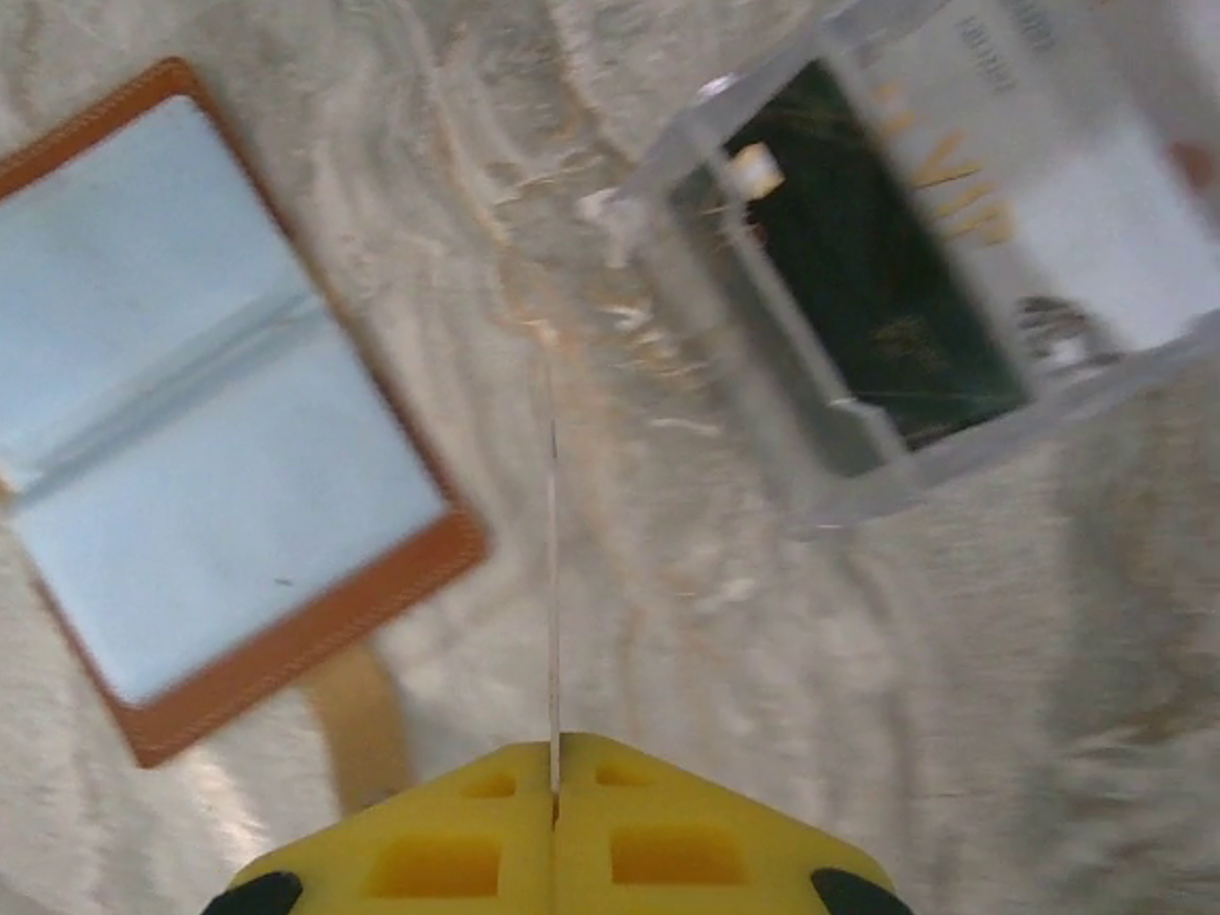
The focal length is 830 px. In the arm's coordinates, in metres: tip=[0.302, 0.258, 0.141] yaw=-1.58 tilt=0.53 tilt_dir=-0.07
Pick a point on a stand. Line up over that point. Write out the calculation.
Stand: at (924, 234)
Where the gripper would land: (536, 645)
Offset right in the image ≈ 0.085 m
Offset up in the image ≈ 0.091 m
Image right, in the arm's axes = (cos(yaw), sin(yaw)) = (cos(-1.58), sin(-1.58)) = (-0.009, -1.000)
Image up, in the arm's axes = (-sin(yaw), cos(yaw)) = (1.000, -0.009)
Move = offset right × image right + offset up × image up = 0.085 × (-0.009, -1.000) + 0.091 × (1.000, -0.009) = (0.090, -0.086) m
New position = tip + move = (0.302, 0.258) + (0.090, -0.086) = (0.392, 0.172) m
Distance to move = √(0.090² + (-0.086)²) = 0.124 m
Lined up already (within 0.02 m)? 0.124 ≥ 0.02, so no
